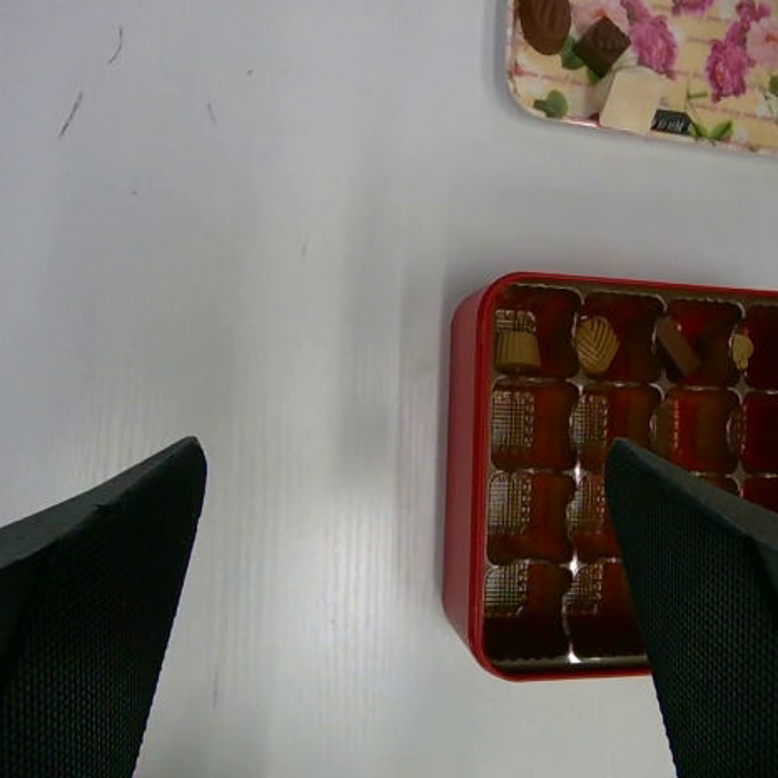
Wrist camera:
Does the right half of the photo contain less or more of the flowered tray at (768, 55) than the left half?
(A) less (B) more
(B)

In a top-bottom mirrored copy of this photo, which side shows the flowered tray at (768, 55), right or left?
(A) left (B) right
(B)

